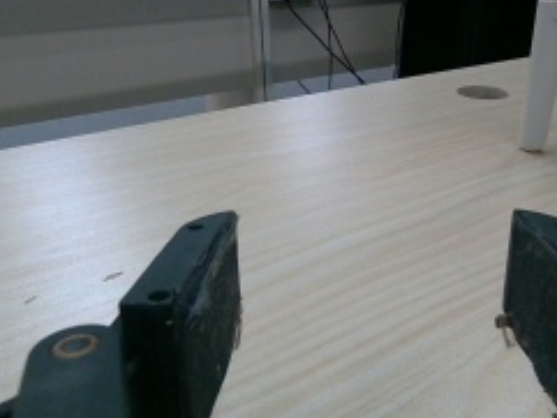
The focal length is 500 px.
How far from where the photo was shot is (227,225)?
0.100m

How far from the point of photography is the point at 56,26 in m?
1.327

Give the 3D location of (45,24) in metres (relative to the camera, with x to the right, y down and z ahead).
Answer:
(-0.573, -0.459, 1.314)

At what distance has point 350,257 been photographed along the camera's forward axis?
233 mm

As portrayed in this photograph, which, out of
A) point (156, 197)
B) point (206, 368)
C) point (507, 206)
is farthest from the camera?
point (156, 197)

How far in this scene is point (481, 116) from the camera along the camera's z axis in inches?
15.69

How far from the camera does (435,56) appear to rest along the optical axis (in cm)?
137.8

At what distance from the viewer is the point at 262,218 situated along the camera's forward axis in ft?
0.882

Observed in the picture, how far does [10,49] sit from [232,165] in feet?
3.981

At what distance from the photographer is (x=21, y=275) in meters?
0.235

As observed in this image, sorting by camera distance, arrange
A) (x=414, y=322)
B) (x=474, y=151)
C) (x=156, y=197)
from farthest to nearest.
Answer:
(x=474, y=151) → (x=156, y=197) → (x=414, y=322)

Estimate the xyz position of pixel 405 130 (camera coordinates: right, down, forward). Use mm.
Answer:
(98, -60, 377)

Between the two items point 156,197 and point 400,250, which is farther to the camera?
point 156,197

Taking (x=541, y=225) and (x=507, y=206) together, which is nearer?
(x=541, y=225)

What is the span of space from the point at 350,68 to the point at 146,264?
158.0 cm

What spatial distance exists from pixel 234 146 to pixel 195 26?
122.9 centimetres

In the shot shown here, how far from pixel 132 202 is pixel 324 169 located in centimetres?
11.6

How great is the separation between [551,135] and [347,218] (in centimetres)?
20.2

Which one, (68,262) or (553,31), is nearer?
(68,262)

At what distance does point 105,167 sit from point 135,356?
0.929ft

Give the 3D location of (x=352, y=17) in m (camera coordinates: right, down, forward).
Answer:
(0.248, -0.635, 1.645)

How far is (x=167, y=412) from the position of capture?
7.5cm

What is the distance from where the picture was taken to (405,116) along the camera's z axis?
0.406m
